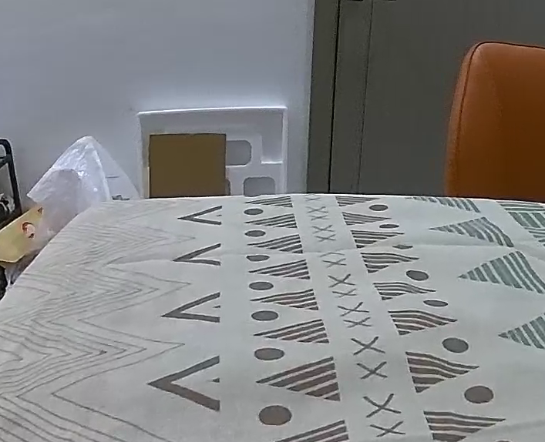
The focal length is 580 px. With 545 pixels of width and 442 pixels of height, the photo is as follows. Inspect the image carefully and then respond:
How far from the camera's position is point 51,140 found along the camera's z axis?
1779 millimetres

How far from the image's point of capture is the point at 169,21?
1.645 metres

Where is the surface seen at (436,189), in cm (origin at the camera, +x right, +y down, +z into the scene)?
(53.2, -11.3, 182.9)

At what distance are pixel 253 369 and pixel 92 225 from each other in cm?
28.6

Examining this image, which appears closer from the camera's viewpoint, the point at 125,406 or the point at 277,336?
the point at 125,406

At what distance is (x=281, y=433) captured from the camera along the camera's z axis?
29.9 centimetres

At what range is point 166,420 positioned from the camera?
30.4cm

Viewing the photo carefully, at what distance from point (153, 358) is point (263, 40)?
145.8cm

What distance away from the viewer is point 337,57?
1.681m

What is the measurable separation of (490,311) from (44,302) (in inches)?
13.46

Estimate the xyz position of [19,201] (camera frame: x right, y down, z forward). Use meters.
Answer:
(-0.865, -0.093, 1.831)

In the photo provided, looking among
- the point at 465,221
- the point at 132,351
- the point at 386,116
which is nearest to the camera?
the point at 132,351

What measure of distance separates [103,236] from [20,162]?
4.814ft

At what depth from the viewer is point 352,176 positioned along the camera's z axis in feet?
5.985

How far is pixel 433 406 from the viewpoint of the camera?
313mm

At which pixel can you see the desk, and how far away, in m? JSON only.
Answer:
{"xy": [284, 341], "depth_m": 0.364}

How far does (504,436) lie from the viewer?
0.937 ft
